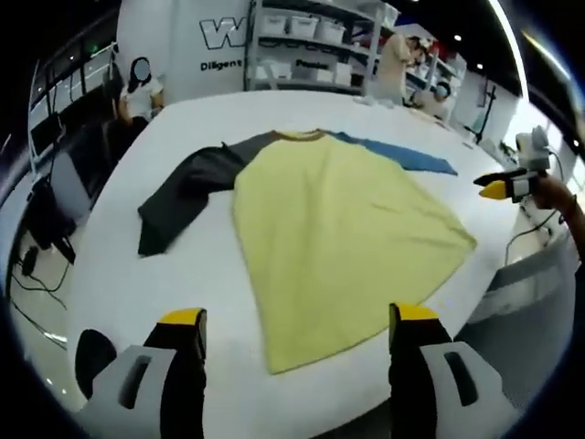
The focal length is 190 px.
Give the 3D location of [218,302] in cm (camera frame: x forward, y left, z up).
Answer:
(16.1, 7.4, -7.8)

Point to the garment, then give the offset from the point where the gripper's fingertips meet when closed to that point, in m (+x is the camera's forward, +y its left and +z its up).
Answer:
[338,229], offset (0.112, -0.054, 0.038)

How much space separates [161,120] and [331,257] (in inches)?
30.11

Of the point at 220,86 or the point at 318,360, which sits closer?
the point at 318,360

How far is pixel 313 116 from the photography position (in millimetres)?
559

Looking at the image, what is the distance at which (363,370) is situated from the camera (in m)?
0.125

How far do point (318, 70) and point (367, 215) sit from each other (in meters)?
2.395

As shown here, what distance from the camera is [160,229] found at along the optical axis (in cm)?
20.0

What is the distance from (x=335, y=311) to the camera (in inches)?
6.52

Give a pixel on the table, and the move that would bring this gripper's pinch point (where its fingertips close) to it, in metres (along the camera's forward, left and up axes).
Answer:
(138, 283), offset (0.030, 0.174, -0.021)

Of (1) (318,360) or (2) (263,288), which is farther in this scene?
(2) (263,288)

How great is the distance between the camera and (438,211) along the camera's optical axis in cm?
28.2

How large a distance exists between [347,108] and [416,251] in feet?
2.418

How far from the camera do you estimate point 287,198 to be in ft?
0.874

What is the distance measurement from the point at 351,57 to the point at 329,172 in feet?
10.379

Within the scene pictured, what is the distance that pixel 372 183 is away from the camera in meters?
0.313

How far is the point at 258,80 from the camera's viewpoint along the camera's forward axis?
1634 mm

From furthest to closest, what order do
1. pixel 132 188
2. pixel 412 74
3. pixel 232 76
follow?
pixel 412 74 > pixel 232 76 > pixel 132 188

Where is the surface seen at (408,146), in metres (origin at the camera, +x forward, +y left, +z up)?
(0.500, -0.344, 0.224)
